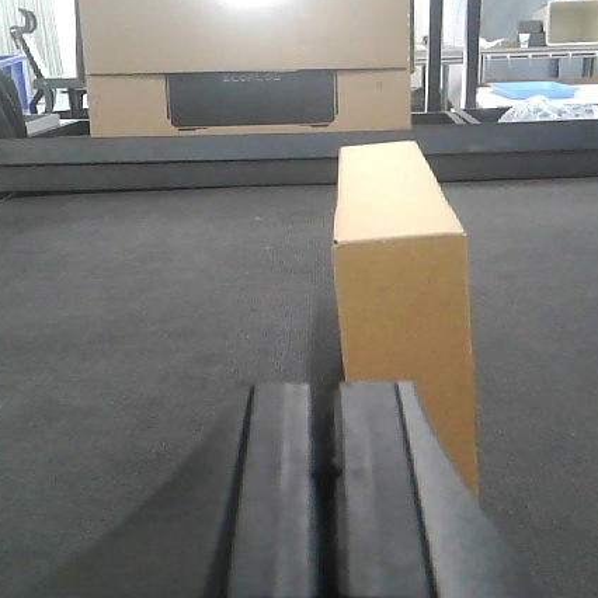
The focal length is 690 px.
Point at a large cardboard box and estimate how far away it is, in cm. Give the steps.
Position in the image: (246, 54)
Edges: (84, 59), (411, 52)
Size in pixels = √((411 − 84)² + (59 − 52)²) = 327 px
Actual size ≈ 47.1 cm
Distance = focal length × actual size ÷ size in pixels = 690 × 47.1 ÷ 327 = 99.4 cm
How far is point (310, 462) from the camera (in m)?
0.092
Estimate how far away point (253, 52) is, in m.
1.001
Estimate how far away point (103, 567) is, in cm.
7.3
